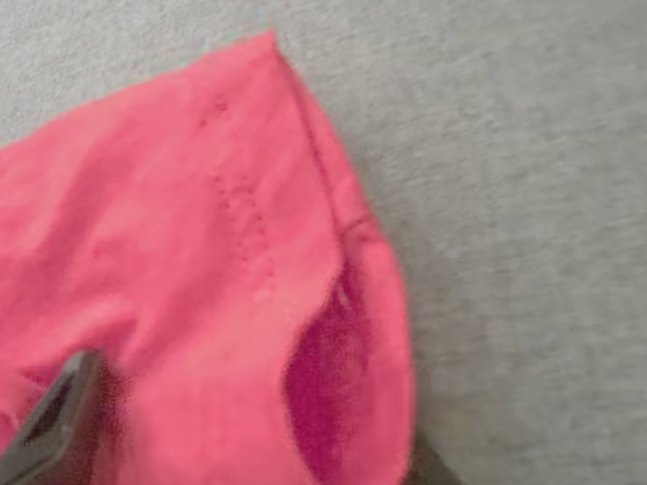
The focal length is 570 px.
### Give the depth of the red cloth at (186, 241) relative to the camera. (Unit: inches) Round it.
4 inches

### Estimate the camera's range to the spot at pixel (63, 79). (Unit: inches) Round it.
7 inches

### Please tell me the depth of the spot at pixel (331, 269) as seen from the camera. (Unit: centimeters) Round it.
9 centimeters

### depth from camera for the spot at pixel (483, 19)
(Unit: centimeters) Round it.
14 centimeters

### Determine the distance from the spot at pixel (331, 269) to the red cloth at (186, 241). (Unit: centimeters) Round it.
3 centimeters

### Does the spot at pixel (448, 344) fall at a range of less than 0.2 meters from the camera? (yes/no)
Yes

